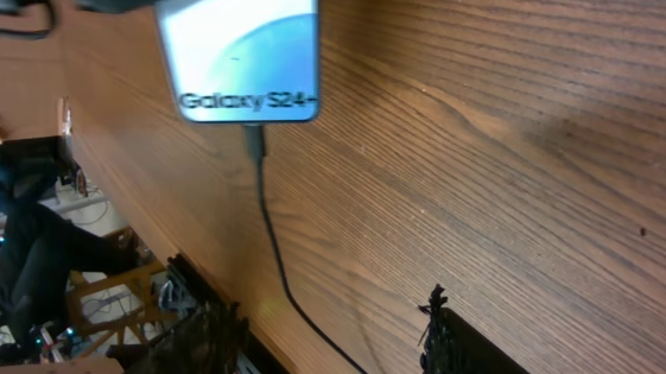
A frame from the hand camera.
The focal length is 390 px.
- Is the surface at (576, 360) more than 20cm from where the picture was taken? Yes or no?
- Yes
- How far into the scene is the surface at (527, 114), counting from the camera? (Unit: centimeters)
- Around 22.6cm
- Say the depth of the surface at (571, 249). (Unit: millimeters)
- Around 227mm
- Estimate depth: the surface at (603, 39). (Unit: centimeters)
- Around 19.4cm
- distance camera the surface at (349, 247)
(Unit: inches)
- Around 13.5in
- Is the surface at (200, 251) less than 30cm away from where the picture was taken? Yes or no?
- No
